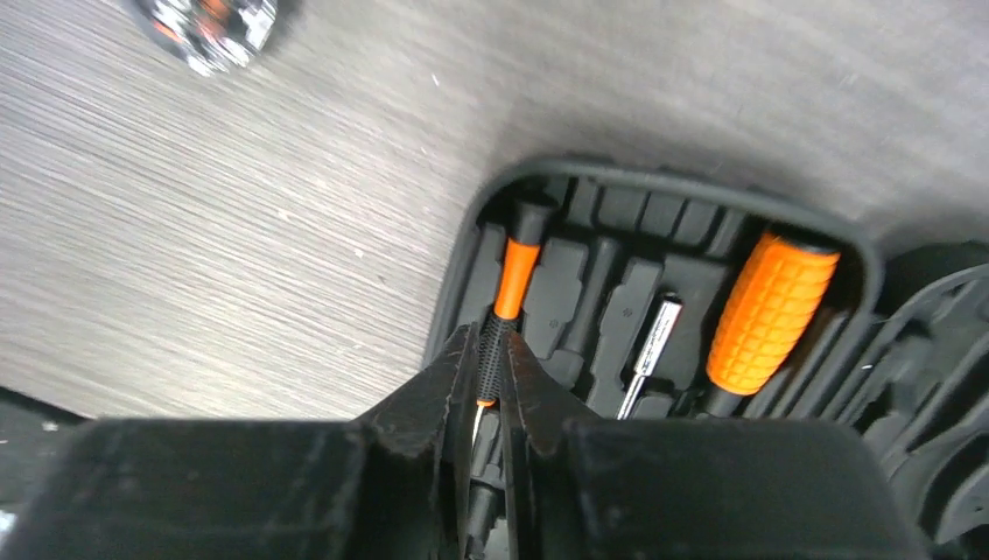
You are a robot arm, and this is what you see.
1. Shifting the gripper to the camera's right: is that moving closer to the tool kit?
yes
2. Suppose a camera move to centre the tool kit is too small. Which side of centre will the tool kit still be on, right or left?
right
